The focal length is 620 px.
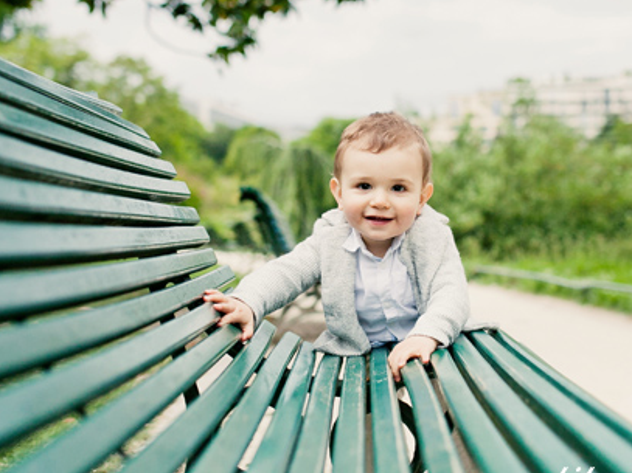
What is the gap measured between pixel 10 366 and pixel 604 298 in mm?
6833

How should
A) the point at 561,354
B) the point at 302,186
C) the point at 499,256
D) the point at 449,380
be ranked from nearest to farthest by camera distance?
the point at 449,380 → the point at 561,354 → the point at 302,186 → the point at 499,256

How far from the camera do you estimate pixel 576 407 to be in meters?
1.12

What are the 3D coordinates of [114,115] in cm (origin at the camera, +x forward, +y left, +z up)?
(166, 52, 32)

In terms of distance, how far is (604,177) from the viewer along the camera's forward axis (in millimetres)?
15047

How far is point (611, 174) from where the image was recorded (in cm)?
1510

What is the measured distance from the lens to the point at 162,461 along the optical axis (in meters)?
0.88

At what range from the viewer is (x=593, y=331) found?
17.7 ft

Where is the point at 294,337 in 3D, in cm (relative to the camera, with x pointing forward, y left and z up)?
(178, 6, -28)

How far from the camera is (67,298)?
92 cm

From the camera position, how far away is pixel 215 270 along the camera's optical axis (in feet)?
5.97

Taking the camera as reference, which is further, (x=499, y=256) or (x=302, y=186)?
(x=499, y=256)

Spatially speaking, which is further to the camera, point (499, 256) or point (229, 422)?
point (499, 256)

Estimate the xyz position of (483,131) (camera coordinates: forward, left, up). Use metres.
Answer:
(16.74, -4.62, 2.91)

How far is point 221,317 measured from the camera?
1606 millimetres

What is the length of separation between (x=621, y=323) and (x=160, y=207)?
536 cm

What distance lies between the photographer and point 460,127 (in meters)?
16.1

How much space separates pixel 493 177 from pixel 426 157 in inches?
535

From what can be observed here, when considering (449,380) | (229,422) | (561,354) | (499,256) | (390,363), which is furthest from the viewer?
(499,256)

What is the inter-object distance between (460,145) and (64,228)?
51.7ft

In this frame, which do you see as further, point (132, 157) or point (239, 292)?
point (239, 292)

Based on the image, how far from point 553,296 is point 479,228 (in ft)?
24.5

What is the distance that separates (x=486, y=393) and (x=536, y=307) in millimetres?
6191
